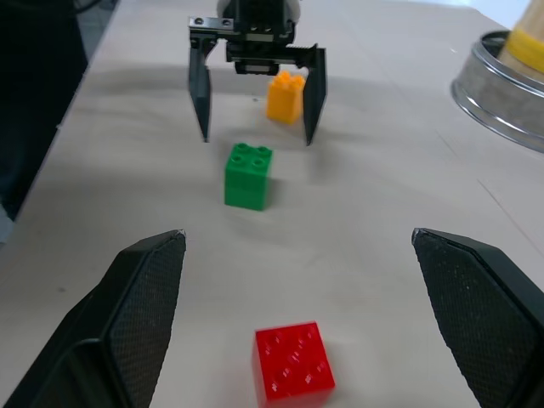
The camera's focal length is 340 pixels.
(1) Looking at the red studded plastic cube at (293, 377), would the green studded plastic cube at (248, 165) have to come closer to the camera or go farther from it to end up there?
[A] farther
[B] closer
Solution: [B] closer
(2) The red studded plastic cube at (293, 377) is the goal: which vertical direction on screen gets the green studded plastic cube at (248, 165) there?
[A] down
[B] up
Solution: [A] down
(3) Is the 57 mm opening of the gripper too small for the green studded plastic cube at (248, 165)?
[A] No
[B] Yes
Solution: [A] No
